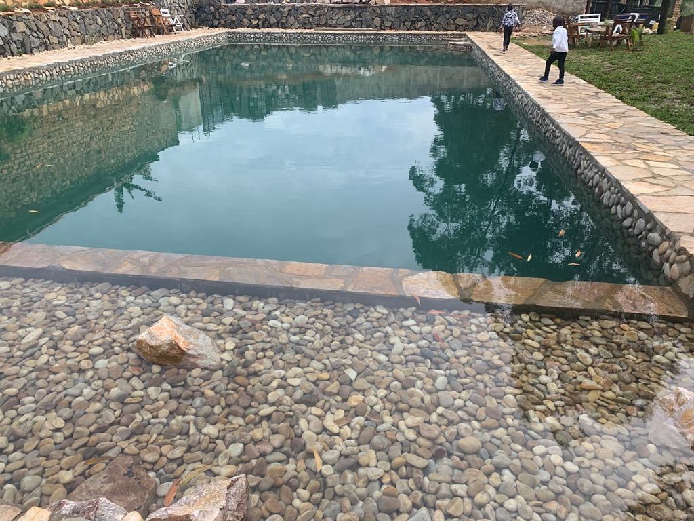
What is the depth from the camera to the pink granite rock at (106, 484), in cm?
213.9
